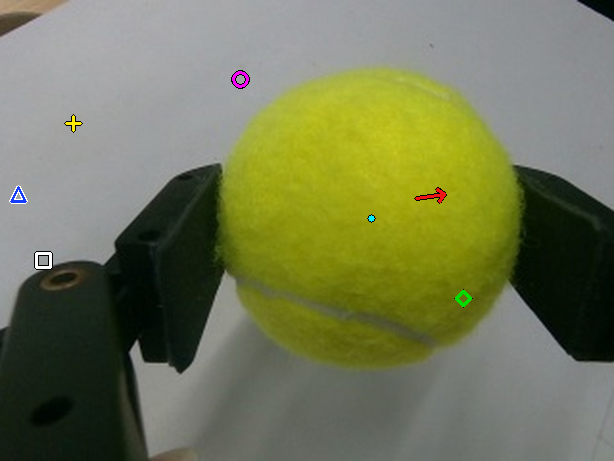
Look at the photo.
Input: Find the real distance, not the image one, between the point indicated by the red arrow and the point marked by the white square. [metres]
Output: 0.143 metres
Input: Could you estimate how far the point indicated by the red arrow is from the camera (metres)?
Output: 0.081 metres
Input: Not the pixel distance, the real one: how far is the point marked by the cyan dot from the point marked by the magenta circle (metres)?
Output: 0.147 metres
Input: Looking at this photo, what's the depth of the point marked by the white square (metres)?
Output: 0.155 metres
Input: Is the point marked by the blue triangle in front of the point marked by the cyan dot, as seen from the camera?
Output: no
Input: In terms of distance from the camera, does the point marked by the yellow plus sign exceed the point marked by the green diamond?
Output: yes
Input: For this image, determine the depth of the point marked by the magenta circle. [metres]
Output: 0.202 metres
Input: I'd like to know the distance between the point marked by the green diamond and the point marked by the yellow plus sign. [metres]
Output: 0.173 metres
